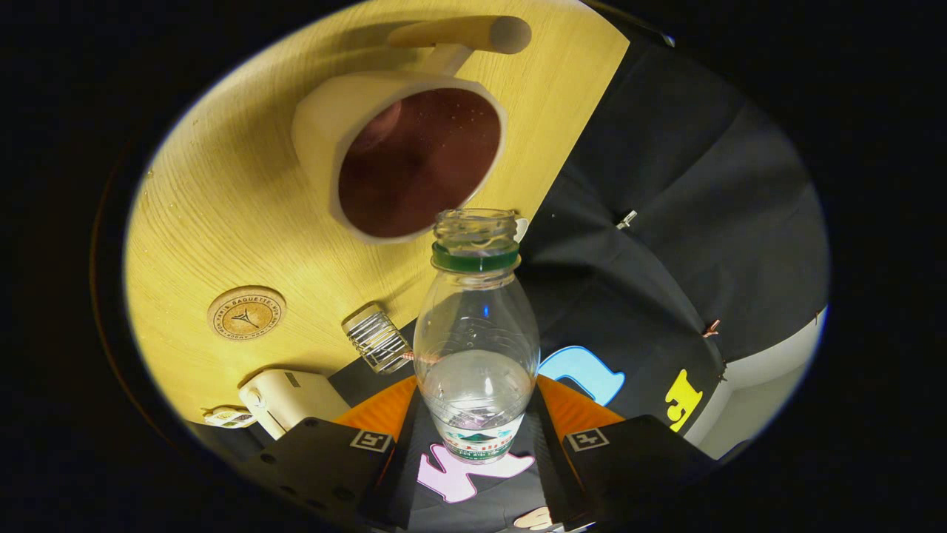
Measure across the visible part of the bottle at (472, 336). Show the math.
Real size ≈ 5.4 cm
Edge pixels: (414, 336), (538, 336)
Size in pixels = 538 - 414 = 124 px
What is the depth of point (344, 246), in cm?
22.5
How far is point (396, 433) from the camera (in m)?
0.075
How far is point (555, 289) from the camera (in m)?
0.751
